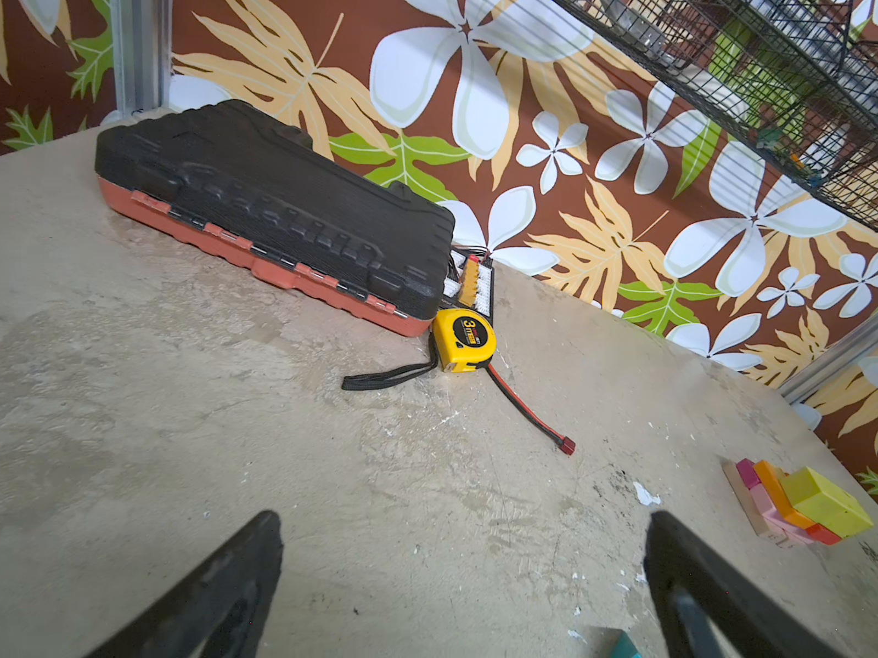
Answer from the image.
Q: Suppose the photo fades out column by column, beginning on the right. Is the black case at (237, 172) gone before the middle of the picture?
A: no
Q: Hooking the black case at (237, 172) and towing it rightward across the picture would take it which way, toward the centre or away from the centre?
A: toward the centre
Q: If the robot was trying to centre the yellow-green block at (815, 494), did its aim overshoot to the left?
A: yes
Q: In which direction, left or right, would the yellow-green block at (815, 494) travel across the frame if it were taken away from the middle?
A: right
